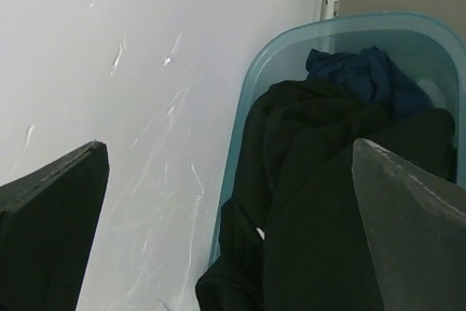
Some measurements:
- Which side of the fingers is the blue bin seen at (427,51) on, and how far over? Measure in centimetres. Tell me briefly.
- Should be 19 cm to the right.
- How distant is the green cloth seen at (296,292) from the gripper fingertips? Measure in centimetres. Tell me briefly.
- Looks like 26 cm.
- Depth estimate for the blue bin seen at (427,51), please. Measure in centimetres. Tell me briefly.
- 39 cm, roughly.
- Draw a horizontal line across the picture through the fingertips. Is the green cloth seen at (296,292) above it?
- No.
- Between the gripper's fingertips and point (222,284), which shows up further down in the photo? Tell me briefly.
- In the photo, point (222,284) appears further down.
